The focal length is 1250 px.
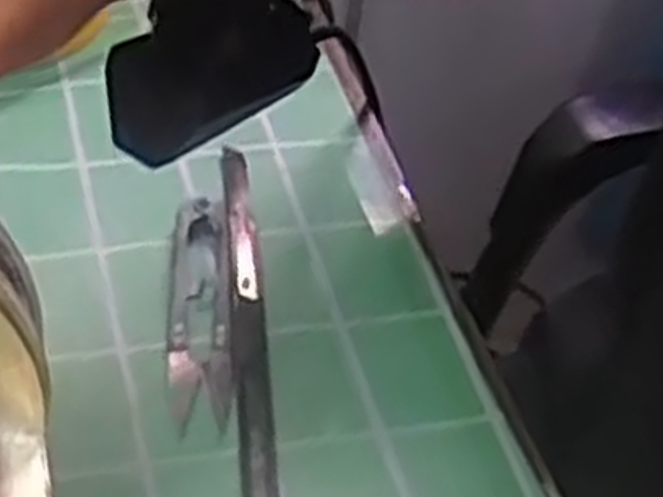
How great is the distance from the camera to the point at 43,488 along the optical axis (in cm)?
20.9

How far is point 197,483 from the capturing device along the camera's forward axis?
37.8 centimetres

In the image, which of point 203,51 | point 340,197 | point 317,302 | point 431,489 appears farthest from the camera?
point 340,197

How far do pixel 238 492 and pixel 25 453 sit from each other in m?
0.170

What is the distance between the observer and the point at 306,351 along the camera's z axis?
16.53 inches

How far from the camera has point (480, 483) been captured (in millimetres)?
392

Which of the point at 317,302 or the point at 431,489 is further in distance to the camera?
the point at 317,302

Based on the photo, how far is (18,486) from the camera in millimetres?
207

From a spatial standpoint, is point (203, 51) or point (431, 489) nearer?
point (203, 51)

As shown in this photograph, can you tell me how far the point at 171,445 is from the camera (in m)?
0.387

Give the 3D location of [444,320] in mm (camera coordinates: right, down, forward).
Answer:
(39, 25, 437)

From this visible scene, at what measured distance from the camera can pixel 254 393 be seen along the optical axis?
0.404 m

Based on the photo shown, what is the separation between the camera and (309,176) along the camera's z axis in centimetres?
48.5

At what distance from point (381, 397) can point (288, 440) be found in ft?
0.119

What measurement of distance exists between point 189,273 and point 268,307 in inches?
1.26

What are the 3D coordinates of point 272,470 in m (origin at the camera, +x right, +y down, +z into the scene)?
(-0.018, 0.069, 0.385)

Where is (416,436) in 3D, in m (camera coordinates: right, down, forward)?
(0.027, 0.060, 0.403)

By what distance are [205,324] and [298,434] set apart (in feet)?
0.175

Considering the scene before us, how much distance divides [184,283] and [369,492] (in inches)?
4.13

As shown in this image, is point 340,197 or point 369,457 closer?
point 369,457

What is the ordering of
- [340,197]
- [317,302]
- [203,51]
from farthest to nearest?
[340,197] → [317,302] → [203,51]

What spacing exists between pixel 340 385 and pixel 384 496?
44 mm

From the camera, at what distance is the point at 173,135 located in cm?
35.6
